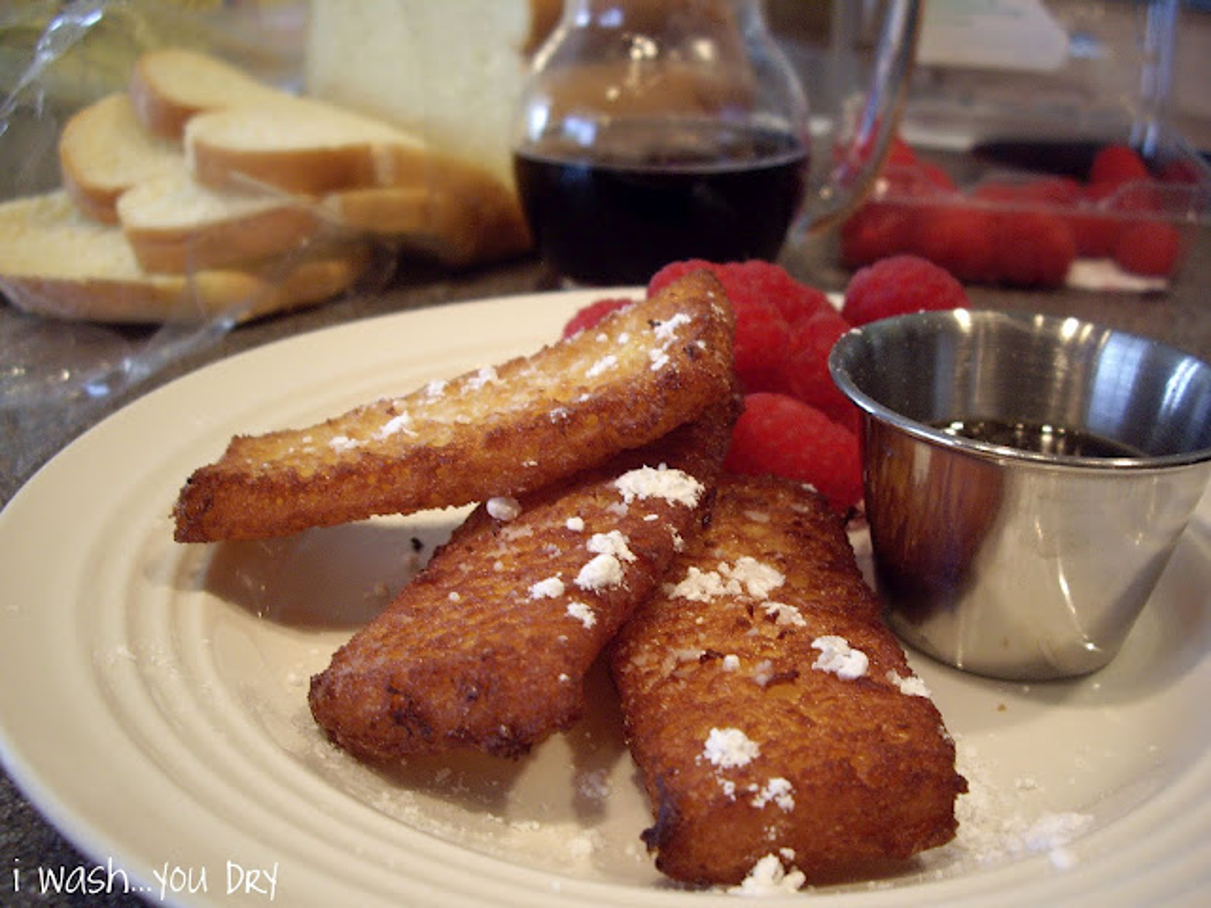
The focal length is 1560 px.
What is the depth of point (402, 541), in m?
0.29
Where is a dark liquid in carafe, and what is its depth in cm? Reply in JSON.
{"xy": [661, 199], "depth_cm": 37.6}
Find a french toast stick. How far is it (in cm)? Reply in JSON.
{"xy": [477, 428], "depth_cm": 25.8}
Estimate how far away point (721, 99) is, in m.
0.40
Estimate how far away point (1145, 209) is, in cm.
42.9
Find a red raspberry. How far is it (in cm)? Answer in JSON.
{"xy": [797, 447], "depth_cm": 29.3}
